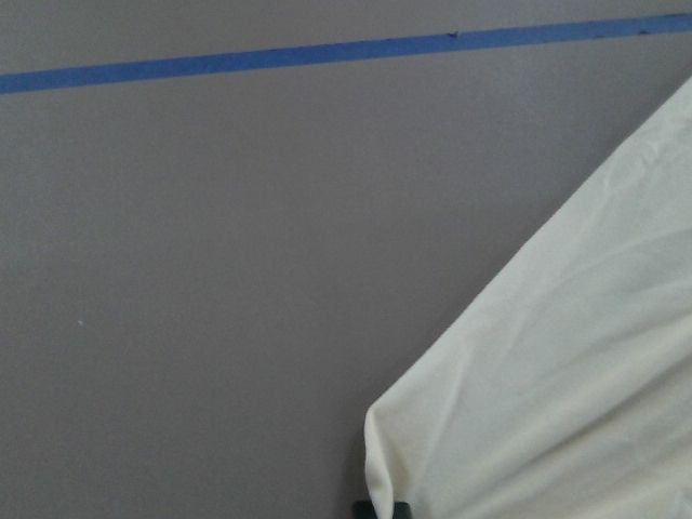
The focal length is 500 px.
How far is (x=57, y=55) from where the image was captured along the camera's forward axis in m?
0.216

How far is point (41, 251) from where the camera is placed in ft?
0.613

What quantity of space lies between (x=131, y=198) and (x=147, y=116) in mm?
38

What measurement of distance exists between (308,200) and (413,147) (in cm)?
4.9

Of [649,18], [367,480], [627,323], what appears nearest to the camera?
[367,480]

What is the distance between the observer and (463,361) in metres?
0.173

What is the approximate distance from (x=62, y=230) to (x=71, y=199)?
0.013m

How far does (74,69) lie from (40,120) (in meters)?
0.027

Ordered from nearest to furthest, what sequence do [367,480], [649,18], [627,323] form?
[367,480], [627,323], [649,18]

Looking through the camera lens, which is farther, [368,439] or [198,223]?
[198,223]

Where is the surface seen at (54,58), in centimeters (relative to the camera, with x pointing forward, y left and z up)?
(21.5, 12.6, 8.8)

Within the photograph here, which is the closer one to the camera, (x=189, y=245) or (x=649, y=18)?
(x=189, y=245)

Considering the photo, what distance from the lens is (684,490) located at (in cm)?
16.3

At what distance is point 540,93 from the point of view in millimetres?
217

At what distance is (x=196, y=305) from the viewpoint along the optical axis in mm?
182

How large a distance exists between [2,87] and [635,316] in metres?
0.266

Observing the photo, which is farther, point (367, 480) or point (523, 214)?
point (523, 214)

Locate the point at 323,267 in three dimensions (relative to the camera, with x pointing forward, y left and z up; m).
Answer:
(0.188, 0.008, -0.002)

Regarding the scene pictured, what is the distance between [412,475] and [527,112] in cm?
15.2

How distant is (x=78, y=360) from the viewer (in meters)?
0.174

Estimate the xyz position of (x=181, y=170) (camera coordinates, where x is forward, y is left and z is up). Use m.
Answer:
(0.200, 0.066, 0.037)

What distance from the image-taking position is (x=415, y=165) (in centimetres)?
20.3

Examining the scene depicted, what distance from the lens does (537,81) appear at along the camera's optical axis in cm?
21.9
